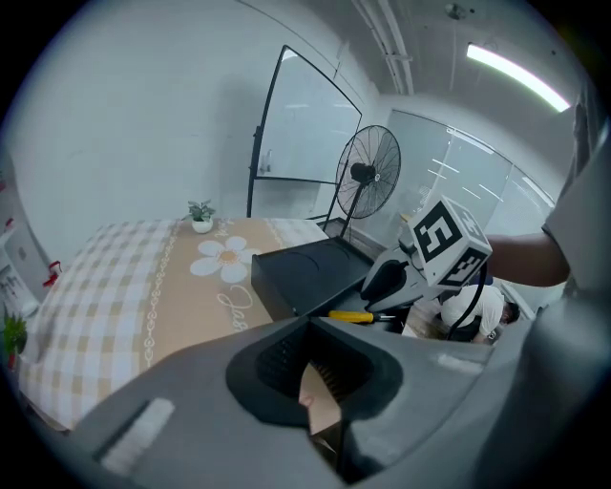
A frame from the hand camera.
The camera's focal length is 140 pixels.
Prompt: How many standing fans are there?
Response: There is one standing fan.

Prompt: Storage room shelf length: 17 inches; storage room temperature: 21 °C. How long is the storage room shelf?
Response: The storage room shelf is 17 inches long.

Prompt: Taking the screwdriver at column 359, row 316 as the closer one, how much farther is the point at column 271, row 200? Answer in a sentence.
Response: Measured from the camera, the point at column 271, row 200 sits behind the screwdriver at column 359, row 316 by 1.159 meters.

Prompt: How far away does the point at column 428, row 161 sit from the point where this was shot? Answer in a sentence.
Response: The distance between the lens and the point at column 428, row 161 is 1.613 meters.

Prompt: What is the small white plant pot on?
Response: The small white plant pot is on the table.

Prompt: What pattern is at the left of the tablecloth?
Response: The left of the tablecloth has a beige and white checked pattern.

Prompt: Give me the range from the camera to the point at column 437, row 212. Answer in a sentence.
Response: The point at column 437, row 212 has a depth from the camera of 0.122 meters.

